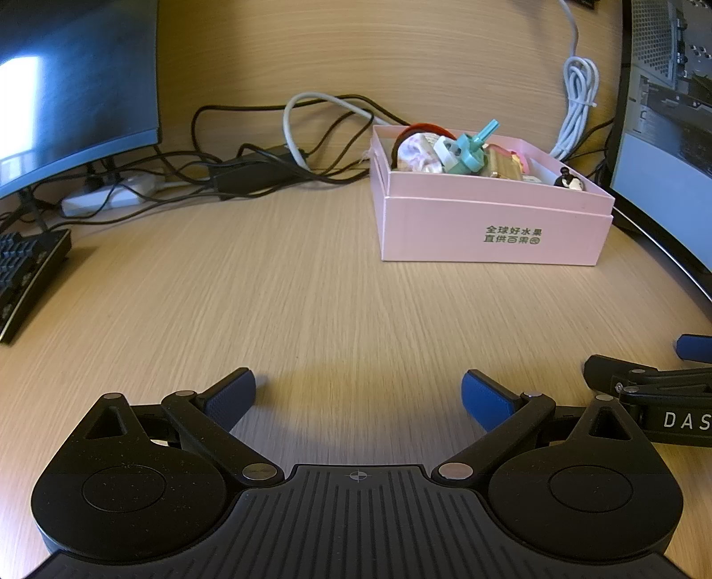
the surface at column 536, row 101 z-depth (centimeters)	35.4
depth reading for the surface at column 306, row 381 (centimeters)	16.1
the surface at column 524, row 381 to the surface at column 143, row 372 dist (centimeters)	21.2
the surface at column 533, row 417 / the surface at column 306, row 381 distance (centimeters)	11.0
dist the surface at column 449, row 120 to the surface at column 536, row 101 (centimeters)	13.4
